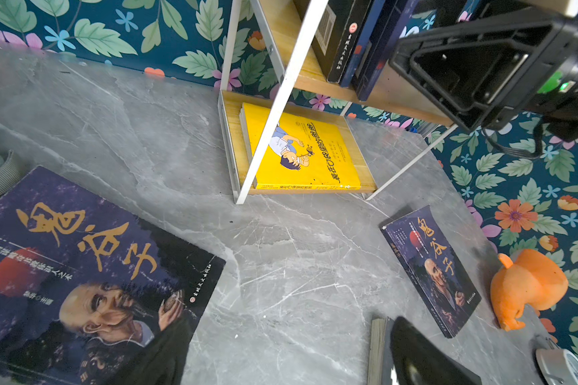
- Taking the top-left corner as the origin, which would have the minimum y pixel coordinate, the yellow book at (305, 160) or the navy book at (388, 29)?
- The navy book.
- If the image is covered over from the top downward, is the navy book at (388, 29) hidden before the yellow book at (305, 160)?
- Yes.
